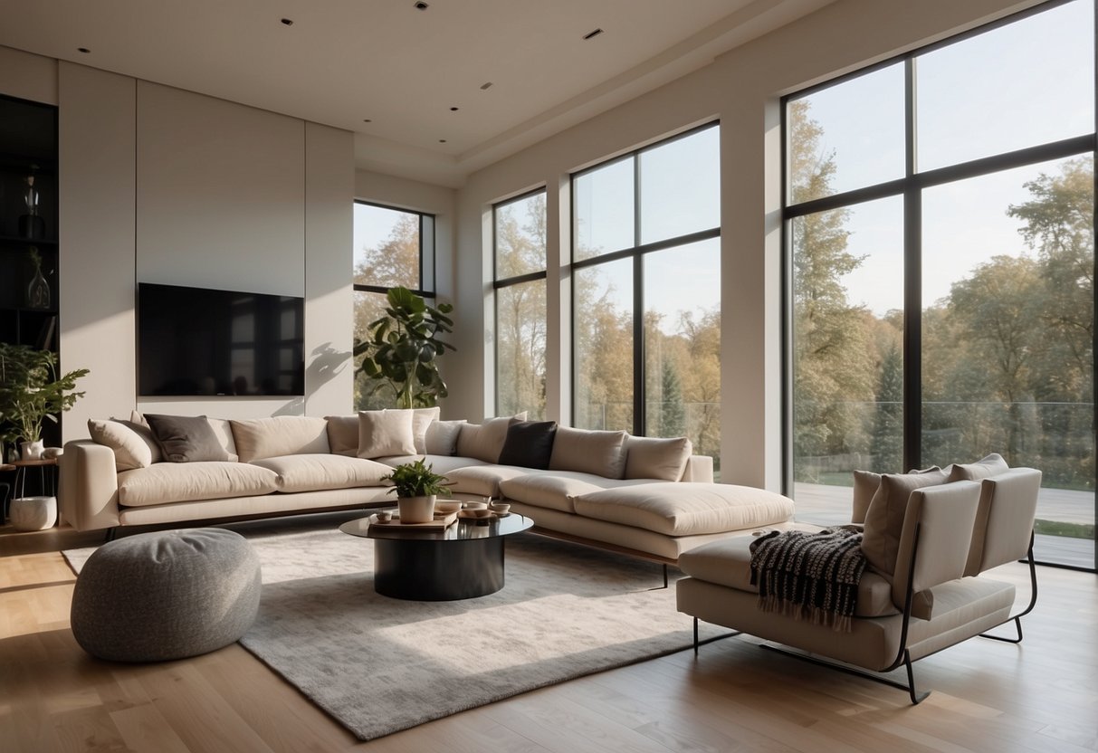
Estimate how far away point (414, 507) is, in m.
3.855
